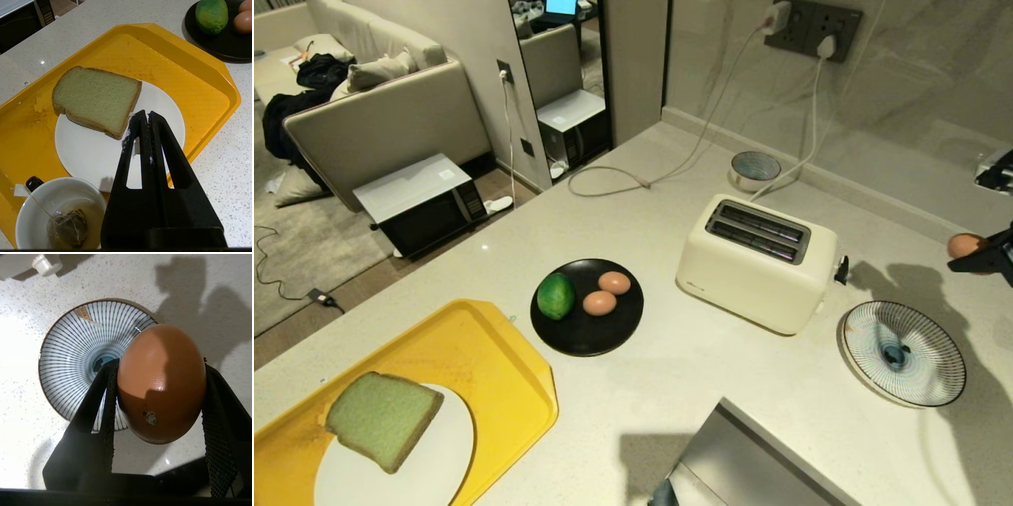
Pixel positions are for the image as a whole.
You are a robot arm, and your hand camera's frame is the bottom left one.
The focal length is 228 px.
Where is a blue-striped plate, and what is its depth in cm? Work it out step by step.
Pixel: (77, 356)
Edge pixels: (44, 392), (124, 302)
Apparent span = sqrt((124 - 44)^2 + (392 - 302)^2) = 120 px
True span ≈ 15.6 cm
Depth = focal length * true span / apparent span = 228 * 15.6 / 120 = 29.6 cm
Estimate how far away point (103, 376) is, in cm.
11.7
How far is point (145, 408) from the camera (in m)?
0.103
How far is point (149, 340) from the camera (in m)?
0.107
